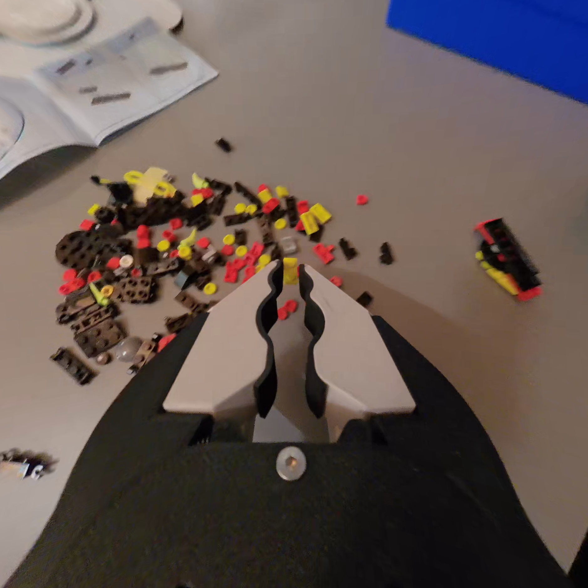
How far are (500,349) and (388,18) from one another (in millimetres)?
367

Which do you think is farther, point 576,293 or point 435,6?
point 435,6

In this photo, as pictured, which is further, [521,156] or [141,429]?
[521,156]

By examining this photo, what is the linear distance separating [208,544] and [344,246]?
176mm

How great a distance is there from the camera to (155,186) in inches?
7.94

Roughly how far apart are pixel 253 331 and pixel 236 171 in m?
0.177

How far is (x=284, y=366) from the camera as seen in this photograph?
0.553 ft

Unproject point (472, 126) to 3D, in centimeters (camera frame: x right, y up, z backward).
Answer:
(17.5, 16.5, -24.5)

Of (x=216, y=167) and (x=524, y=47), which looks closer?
(x=216, y=167)

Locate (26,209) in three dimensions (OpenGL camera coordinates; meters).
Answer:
(-0.204, 0.065, -0.194)

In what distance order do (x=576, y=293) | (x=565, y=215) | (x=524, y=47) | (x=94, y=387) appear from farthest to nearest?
(x=524, y=47) > (x=565, y=215) > (x=576, y=293) > (x=94, y=387)

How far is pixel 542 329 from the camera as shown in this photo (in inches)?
7.26

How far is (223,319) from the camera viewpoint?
93 mm

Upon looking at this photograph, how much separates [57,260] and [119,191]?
6.6 cm

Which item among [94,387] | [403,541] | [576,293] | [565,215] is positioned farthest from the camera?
[565,215]

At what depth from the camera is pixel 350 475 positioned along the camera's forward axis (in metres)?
0.049

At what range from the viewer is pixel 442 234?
0.206m

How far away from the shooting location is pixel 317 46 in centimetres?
27.1

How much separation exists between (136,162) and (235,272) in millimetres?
134

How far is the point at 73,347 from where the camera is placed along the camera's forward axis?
165 mm

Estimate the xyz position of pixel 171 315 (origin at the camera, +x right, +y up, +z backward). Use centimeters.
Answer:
(-8.4, -1.5, -17.5)

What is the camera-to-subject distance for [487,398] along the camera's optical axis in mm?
168

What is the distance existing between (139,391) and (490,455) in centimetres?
8.6
